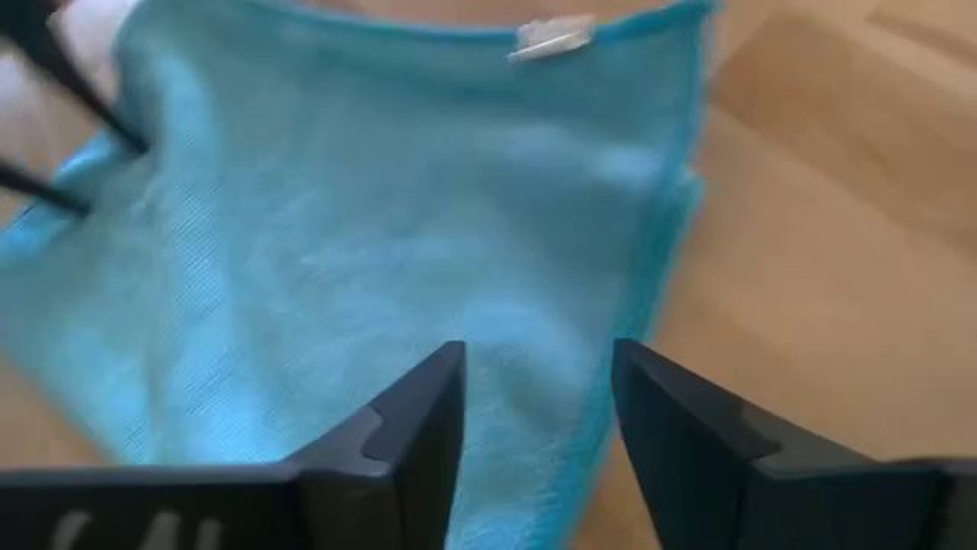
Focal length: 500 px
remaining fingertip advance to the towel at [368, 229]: 7.3 centimeters.
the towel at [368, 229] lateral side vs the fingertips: Left.
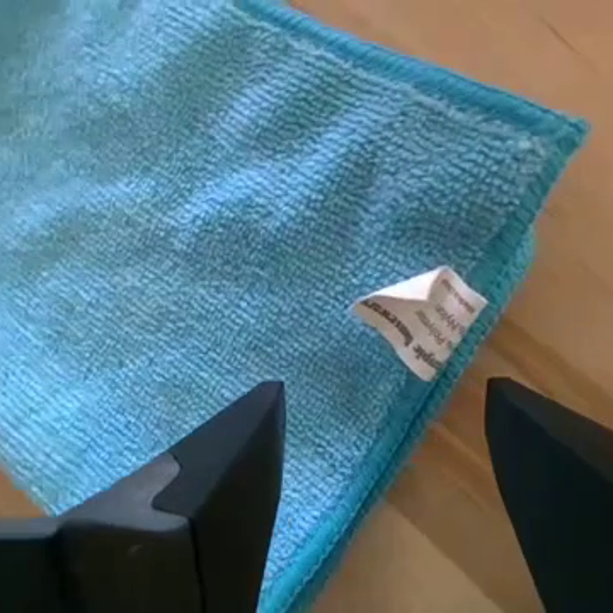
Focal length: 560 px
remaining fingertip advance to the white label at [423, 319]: 1.2 centimeters.
